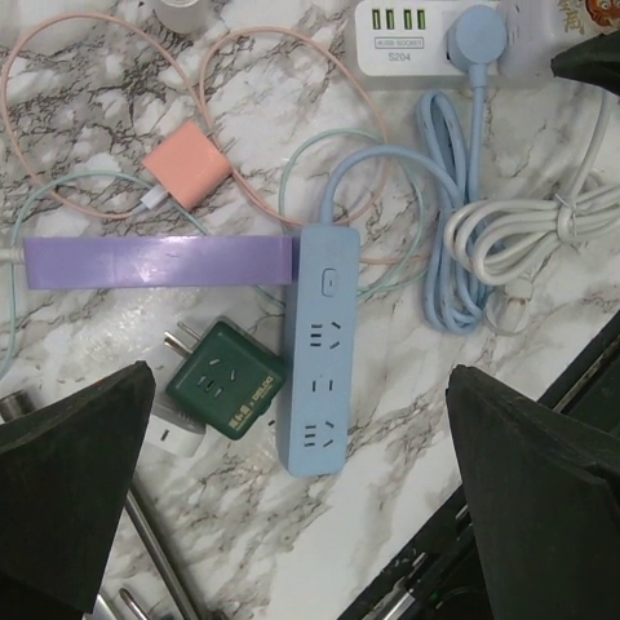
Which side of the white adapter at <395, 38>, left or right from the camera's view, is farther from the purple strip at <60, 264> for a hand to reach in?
right
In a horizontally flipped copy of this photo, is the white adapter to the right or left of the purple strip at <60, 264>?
left
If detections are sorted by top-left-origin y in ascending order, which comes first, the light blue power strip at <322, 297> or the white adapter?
the white adapter
